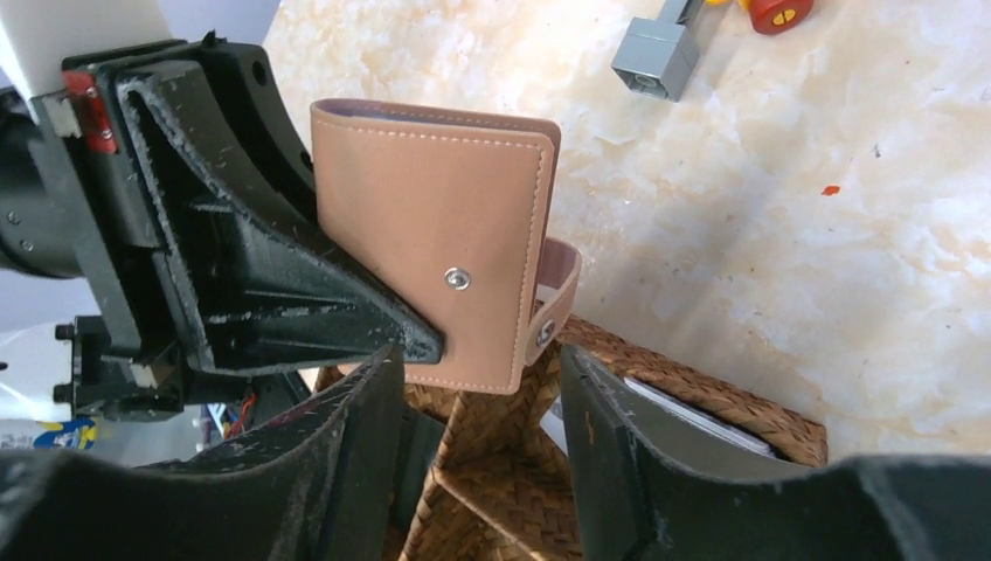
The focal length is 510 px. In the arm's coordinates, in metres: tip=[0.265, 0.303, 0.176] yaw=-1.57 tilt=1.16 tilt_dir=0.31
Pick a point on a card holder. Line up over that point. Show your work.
Card holder: at (435, 175)
Going straight down, the gripper lands at: (652, 369)
Gap right in the picture ~ -0.006 m
Gap up in the picture ~ 0.051 m
Picture right, in the arm's axes = (cos(yaw), sin(yaw)) = (cos(-1.57), sin(-1.57)) = (0.001, -1.000)
Picture up, in the arm's axes = (-sin(yaw), cos(yaw)) = (1.000, 0.001)
Move = gap right * picture right + gap up * picture up = -0.006 * (0.001, -1.000) + 0.051 * (1.000, 0.001) = (0.051, 0.006) m
Target = tip + move = (0.265, 0.303) + (0.051, 0.006) = (0.316, 0.309) m
Distance to move = sqrt(0.051**2 + 0.006**2) = 0.051 m
Lined up already (within 0.02 m)? 0.051 >= 0.02, so no
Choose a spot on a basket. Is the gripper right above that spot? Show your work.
Basket: at (497, 514)
Going straight down, the gripper lands at: (652, 369)
Gap right in the picture ~ -0.057 m
Gap up in the picture ~ -0.070 m
Picture right, in the arm's axes = (cos(yaw), sin(yaw)) = (cos(-1.57), sin(-1.57)) = (0.001, -1.000)
Picture up, in the arm's axes = (-sin(yaw), cos(yaw)) = (1.000, 0.001)
Move = gap right * picture right + gap up * picture up = -0.057 * (0.001, -1.000) + (-0.070) * (1.000, 0.001) = (-0.070, 0.057) m
Target = tip + move = (0.265, 0.303) + (-0.070, 0.057) = (0.195, 0.360) m
Distance to move = sqrt((-0.070)**2 + 0.057**2) = 0.090 m
Lined up (within 0.02 m)? 0.090 >= 0.02, so no
